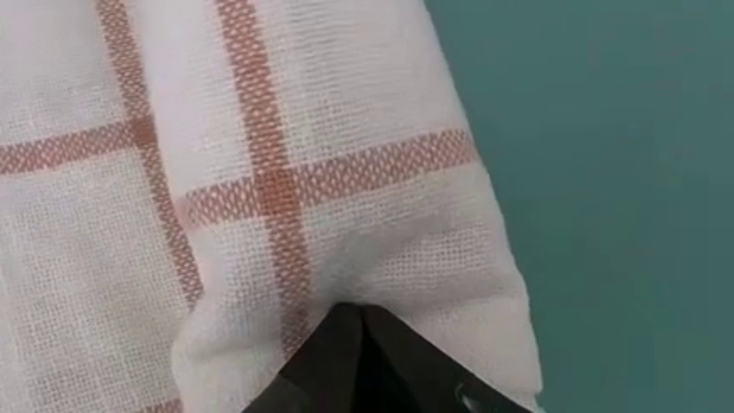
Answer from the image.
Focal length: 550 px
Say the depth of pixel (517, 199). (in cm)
I'd say 13.3 cm.
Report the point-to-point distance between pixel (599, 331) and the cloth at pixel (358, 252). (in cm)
6.0 cm or so.
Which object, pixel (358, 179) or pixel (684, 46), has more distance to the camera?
Pixel (684, 46), it's more distant.
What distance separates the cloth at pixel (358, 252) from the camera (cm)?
That's 11.2 cm.
